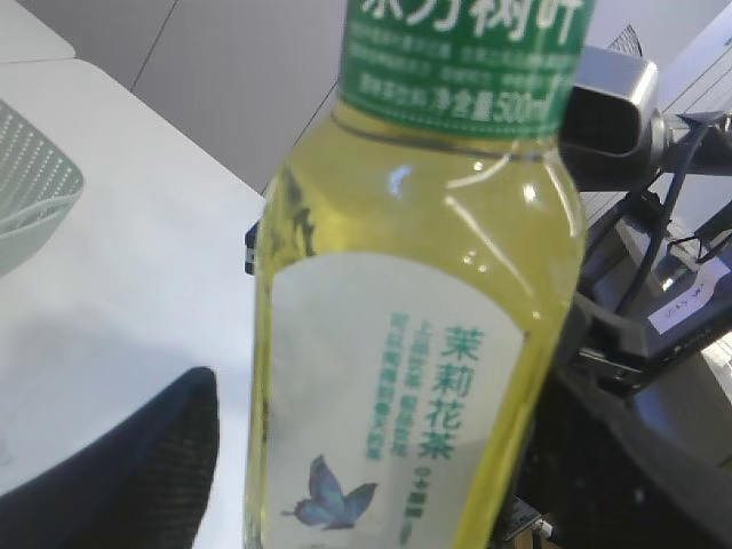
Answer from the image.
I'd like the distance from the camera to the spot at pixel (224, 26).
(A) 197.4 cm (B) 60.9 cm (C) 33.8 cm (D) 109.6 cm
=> (D) 109.6 cm
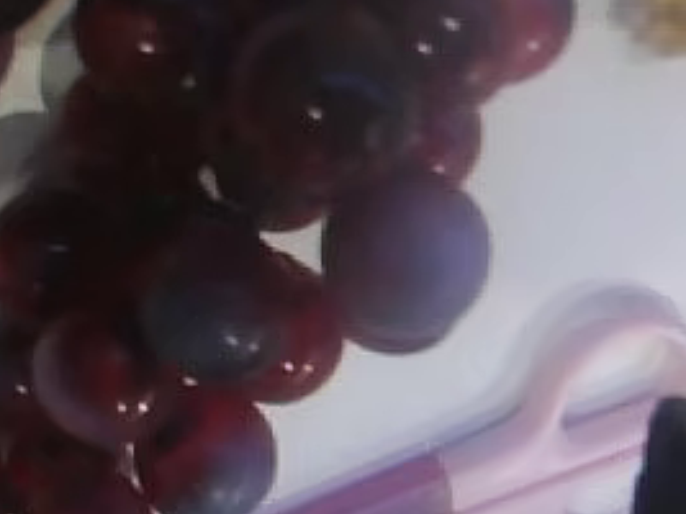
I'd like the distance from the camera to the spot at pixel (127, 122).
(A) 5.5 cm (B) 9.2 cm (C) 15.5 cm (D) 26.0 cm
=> (C) 15.5 cm
